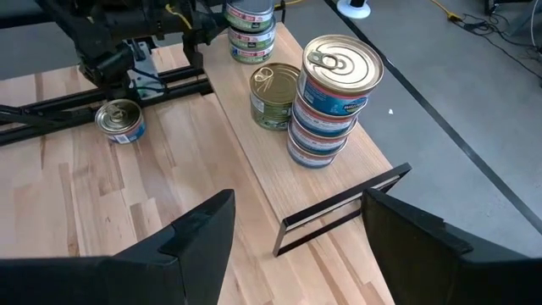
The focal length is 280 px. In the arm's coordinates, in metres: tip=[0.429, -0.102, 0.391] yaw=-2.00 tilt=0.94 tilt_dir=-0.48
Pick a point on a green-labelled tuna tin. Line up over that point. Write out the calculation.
Green-labelled tuna tin: at (249, 41)
Spot straight below the gripper: (265, 299)
Offset right in the image ≈ -0.046 m
Offset up in the image ≈ 0.373 m
Image right, in the arm's axes = (cos(yaw), sin(yaw)) = (cos(-2.00), sin(-2.00)) = (-0.416, -0.909)
Image up, in the arm's axes = (-sin(yaw), cos(yaw)) = (0.909, -0.416)
Move = offset right × image right + offset up × image up = -0.046 × (-0.416, -0.909) + 0.373 × (0.909, -0.416) = (0.358, -0.113) m
Target = tip + move = (0.429, -0.102) + (0.358, -0.113) = (0.787, -0.215) m
Length of the move = √(0.358² + (-0.113)²) = 0.375 m
Lined up already (within 0.02 m)? 0.375 ≥ 0.02, so no
